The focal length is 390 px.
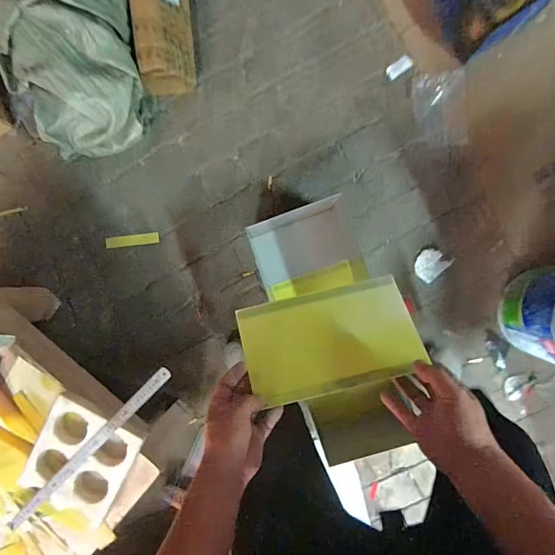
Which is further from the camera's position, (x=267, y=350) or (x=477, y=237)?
(x=477, y=237)

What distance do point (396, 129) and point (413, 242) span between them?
34.2 cm

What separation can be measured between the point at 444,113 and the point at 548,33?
0.40 metres

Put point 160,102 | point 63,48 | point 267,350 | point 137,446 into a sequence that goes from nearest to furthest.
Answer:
point 267,350 → point 137,446 → point 63,48 → point 160,102

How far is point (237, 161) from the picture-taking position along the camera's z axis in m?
1.25

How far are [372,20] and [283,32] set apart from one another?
267 millimetres

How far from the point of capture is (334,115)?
1238 mm

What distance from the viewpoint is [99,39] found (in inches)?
40.40

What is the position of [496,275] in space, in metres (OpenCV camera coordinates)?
(0.644, 0.003, 1.213)

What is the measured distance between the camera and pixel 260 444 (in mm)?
519

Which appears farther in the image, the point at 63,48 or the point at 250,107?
the point at 250,107

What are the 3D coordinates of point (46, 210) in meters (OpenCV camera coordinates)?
(-0.795, -0.225, 1.288)

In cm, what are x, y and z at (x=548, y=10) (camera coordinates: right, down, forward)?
(78.0, -77.0, 126.1)

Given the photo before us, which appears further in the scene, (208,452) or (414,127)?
(414,127)

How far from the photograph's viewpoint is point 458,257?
125.4cm

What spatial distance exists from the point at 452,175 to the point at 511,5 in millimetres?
421

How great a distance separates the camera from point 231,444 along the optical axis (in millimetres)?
471

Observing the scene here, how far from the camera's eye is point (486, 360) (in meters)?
1.23

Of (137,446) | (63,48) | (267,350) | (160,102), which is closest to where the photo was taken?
(267,350)

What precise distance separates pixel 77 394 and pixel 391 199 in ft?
3.40

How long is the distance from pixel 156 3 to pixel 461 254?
1143 mm

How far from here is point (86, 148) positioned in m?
1.15

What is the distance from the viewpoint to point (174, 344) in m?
1.23
